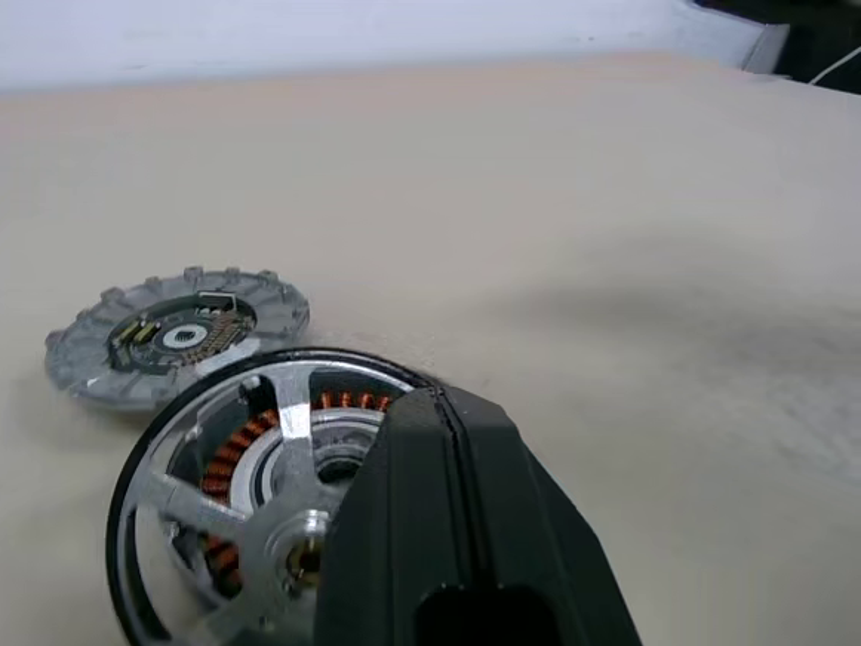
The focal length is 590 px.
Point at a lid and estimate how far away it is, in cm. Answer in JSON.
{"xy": [180, 334], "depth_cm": 21.9}
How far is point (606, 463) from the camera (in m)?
0.20
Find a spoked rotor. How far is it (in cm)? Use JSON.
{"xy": [298, 556], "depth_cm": 11.3}
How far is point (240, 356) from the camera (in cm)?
19.4
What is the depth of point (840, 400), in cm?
22.4
